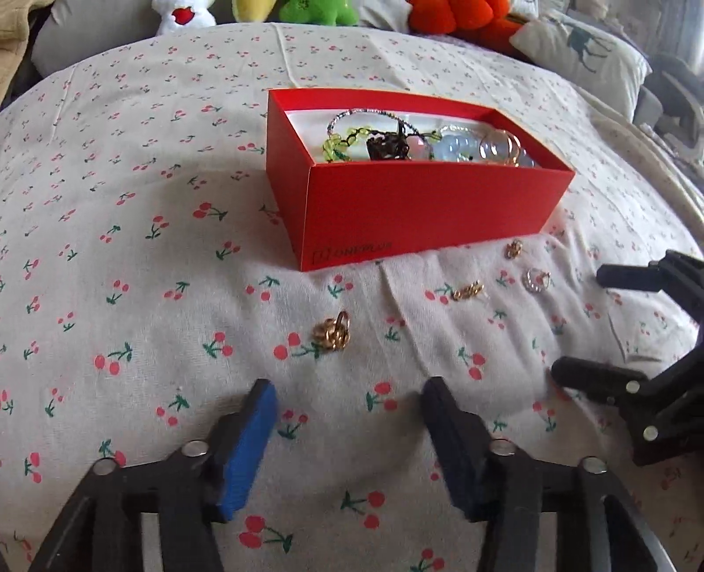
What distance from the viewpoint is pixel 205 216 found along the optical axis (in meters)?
0.158

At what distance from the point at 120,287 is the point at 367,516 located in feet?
0.475

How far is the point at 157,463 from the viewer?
65 mm

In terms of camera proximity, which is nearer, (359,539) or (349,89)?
(359,539)

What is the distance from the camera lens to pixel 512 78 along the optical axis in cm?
43.1

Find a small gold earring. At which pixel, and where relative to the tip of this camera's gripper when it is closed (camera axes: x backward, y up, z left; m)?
(514, 248), offset (-0.058, 0.065, -0.104)

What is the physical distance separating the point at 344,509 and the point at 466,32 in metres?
1.021

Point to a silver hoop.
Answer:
(537,279)

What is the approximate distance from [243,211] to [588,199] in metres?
0.319

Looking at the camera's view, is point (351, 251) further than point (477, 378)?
Yes

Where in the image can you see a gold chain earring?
(468,291)

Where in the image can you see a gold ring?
[332,332]

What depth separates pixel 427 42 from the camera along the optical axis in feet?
1.373

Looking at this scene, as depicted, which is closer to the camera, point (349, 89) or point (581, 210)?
point (349, 89)

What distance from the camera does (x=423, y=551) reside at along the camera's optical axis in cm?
8.3

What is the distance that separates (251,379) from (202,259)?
0.212 ft

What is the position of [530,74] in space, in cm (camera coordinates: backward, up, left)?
(-44.1, 43.0, -34.5)

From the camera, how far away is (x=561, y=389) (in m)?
0.132

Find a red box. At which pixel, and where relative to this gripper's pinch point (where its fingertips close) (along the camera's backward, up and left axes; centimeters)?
(422, 211), offset (-1.8, 7.5, -3.4)

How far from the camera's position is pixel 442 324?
0.485 ft

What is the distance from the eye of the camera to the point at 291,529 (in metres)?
0.085

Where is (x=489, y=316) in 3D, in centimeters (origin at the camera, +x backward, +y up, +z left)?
(-15.7, -1.0, -7.1)
